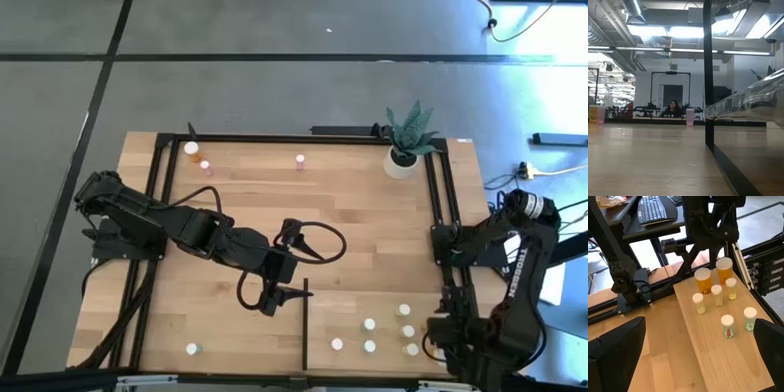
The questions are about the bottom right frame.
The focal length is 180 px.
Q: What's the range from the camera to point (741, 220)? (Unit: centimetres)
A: 255.5 cm
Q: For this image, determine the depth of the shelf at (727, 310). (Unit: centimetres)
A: 46.8 cm
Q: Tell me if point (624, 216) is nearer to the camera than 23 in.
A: no
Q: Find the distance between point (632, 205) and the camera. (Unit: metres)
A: 1.074 m
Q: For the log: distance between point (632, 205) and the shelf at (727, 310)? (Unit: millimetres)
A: 949 mm
